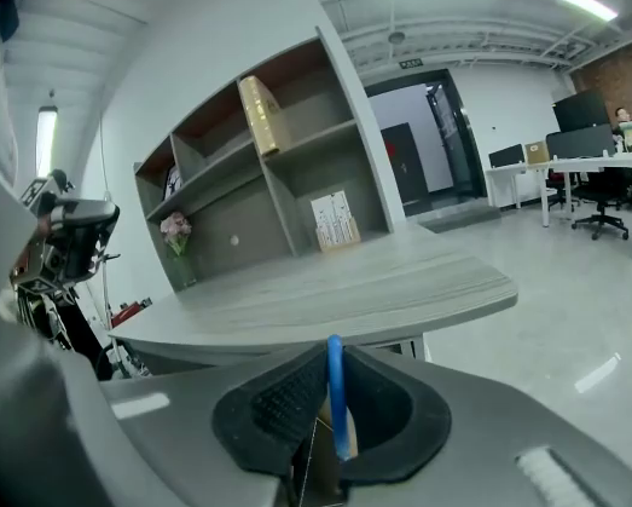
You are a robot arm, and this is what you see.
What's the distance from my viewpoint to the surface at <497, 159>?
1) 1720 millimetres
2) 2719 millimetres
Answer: 1
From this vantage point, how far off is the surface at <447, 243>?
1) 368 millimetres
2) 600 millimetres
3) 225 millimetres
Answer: 3
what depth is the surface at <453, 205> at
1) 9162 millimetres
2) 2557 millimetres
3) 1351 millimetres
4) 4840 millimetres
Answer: 2
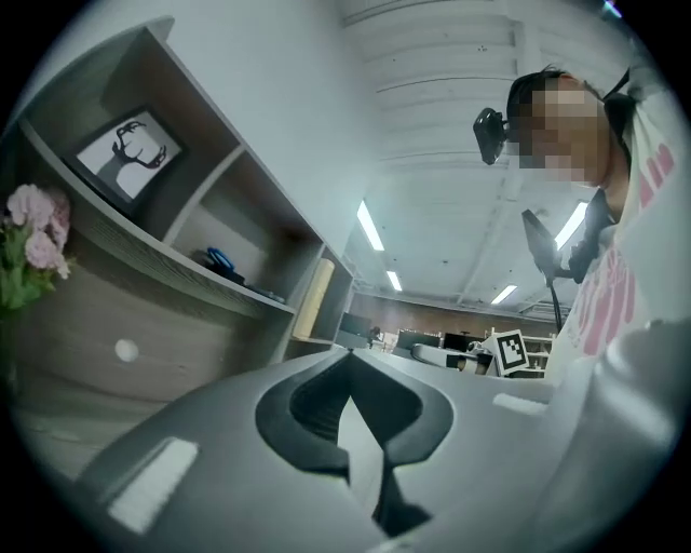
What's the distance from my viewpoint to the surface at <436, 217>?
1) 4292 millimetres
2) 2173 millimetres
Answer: 2
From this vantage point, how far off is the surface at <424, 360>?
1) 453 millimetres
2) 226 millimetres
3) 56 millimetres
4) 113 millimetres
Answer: 2
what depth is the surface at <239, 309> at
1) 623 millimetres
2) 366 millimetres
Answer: 2
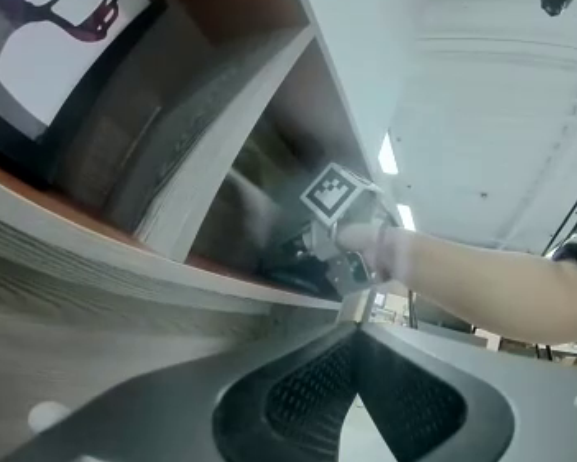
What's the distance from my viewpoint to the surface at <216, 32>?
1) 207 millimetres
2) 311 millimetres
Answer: 1
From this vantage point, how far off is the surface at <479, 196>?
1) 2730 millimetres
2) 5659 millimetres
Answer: 1
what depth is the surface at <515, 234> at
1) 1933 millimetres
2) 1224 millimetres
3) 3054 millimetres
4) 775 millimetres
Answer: 3
